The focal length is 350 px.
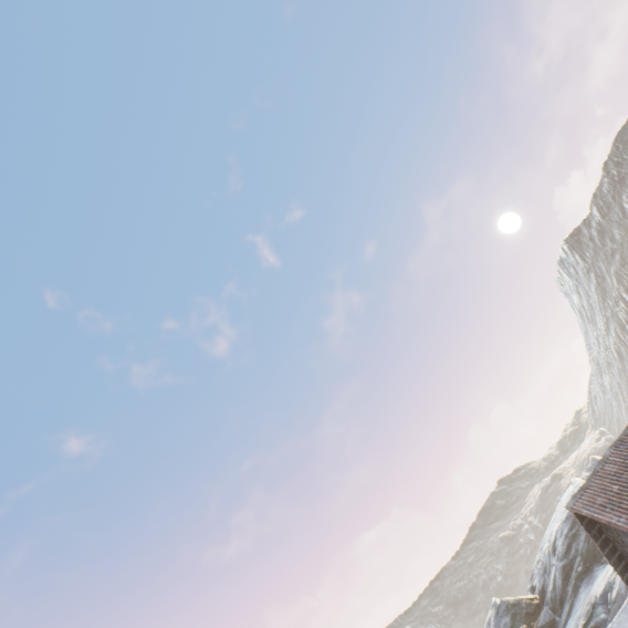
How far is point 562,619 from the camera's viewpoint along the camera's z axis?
24.3 m

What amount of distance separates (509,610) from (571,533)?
25.1 ft

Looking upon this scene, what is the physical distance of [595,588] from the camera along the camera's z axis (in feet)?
70.7

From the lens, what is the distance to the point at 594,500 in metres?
13.8

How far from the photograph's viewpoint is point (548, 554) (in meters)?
28.9

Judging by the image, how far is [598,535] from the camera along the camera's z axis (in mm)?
14313

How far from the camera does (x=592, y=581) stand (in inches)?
915

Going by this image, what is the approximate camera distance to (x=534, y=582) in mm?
31156

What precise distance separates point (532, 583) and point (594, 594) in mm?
12684

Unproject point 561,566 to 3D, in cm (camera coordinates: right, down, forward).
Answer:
(1820, 1846, 2606)

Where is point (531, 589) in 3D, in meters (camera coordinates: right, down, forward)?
(19.19, 24.17, 31.34)

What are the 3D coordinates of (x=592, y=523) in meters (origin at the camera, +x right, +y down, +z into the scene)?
(11.32, 8.46, 14.34)

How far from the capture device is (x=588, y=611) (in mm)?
20553

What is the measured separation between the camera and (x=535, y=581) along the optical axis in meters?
31.1
